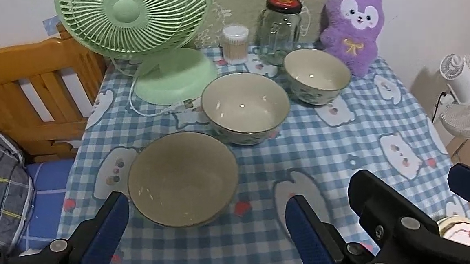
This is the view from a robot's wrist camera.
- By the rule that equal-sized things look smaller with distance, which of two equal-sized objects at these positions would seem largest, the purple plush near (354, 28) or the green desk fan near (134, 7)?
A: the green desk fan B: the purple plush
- A
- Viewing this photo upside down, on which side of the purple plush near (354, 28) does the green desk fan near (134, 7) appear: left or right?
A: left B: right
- B
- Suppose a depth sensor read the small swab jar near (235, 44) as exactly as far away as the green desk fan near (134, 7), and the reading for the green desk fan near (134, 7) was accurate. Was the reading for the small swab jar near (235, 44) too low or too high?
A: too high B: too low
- B
